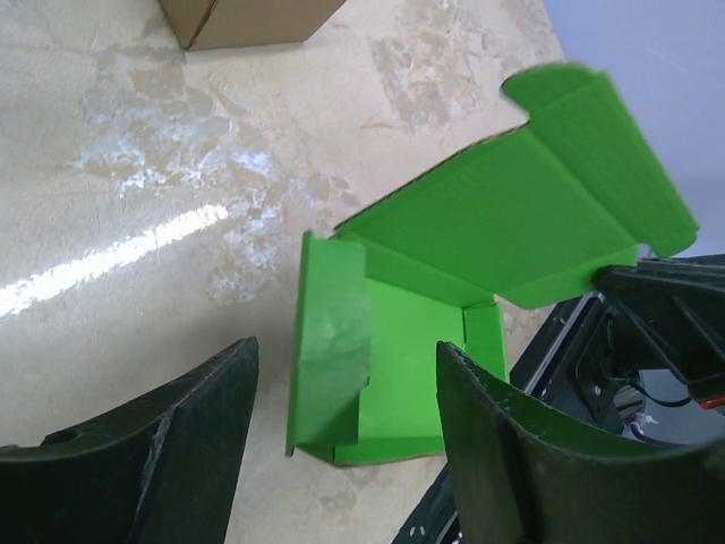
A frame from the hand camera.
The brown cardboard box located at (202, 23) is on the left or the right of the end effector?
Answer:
left
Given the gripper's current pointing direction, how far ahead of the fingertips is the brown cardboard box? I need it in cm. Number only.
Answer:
16.6
